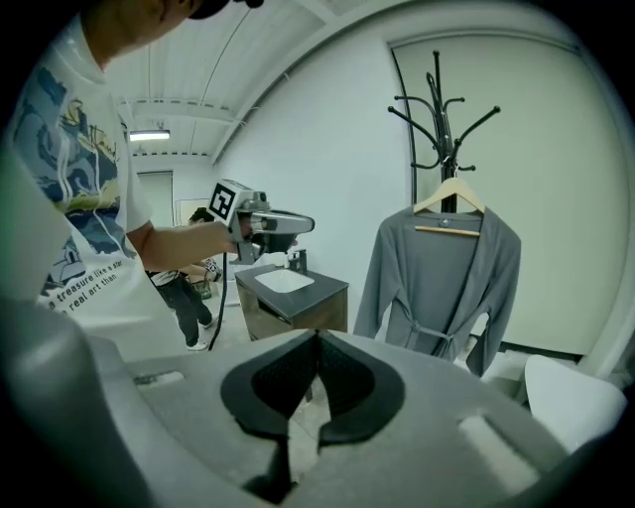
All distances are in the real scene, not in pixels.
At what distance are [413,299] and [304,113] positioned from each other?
1.549 meters

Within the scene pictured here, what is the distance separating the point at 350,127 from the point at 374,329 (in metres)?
1.159

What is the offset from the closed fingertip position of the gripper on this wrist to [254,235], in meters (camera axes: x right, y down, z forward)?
(-0.117, -0.086, 0.169)

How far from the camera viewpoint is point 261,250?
0.932 feet

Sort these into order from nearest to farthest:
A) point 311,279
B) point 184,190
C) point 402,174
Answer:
1. point 402,174
2. point 311,279
3. point 184,190

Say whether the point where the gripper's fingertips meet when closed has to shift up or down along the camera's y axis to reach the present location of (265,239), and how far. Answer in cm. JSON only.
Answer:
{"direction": "up", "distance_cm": 7.9}

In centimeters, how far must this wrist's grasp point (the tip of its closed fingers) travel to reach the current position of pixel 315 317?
69.8

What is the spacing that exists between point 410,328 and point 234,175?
2850 mm

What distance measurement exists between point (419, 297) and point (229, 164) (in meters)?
3.219

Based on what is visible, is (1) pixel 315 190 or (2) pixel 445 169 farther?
(1) pixel 315 190

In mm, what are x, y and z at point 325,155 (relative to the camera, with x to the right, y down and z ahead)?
(51, -691, 952)

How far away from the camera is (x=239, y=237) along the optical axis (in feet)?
0.809

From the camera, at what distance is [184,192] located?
2654mm

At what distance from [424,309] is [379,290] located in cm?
16.3

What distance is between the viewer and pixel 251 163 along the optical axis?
1.689 meters

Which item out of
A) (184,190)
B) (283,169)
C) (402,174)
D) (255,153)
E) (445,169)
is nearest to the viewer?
(445,169)

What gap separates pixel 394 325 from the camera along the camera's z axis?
1.531ft

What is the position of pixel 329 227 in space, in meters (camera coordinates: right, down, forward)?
(0.076, -0.171, 1.010)

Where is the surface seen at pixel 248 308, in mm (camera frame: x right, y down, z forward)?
(-530, 419, 1035)

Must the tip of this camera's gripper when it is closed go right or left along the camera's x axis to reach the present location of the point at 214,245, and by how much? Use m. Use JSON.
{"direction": "left", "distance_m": 0.197}

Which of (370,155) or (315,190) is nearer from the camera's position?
(370,155)

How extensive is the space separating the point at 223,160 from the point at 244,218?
3424 mm

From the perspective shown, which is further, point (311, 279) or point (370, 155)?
point (311, 279)

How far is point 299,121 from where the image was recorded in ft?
3.508

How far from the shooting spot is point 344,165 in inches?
34.40

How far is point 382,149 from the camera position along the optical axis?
70.7 cm

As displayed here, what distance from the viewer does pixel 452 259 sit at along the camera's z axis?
356 mm
